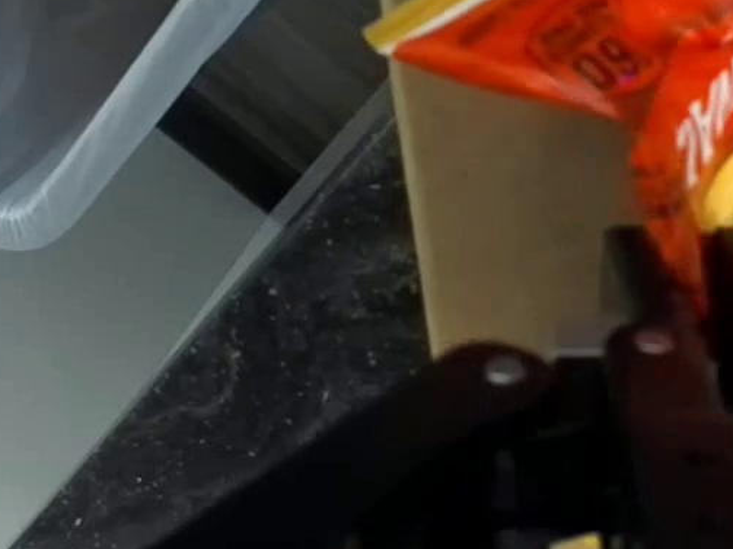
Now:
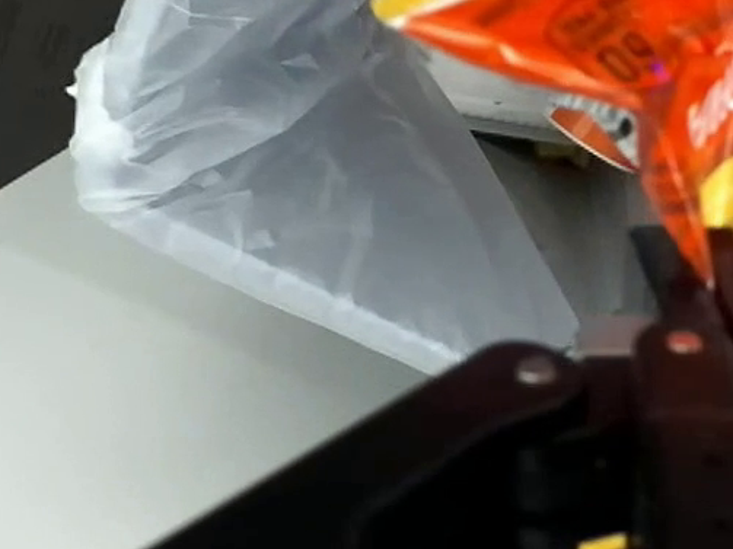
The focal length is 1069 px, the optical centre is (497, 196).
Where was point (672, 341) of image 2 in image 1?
on the gripper
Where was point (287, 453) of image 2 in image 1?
out of view
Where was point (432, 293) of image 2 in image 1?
out of view
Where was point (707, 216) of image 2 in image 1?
moved
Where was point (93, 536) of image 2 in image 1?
out of view
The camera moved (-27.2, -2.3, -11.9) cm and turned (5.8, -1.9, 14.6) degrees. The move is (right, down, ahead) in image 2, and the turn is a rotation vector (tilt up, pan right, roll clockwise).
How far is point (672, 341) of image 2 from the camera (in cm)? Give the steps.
Match in image 1: it moves with the camera, so can't triangulate
Estimated depth ≈ 12.8 cm
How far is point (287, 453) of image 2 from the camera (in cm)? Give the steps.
Match in image 1: out of view, so can't triangulate
Estimated depth ≈ 85.4 cm
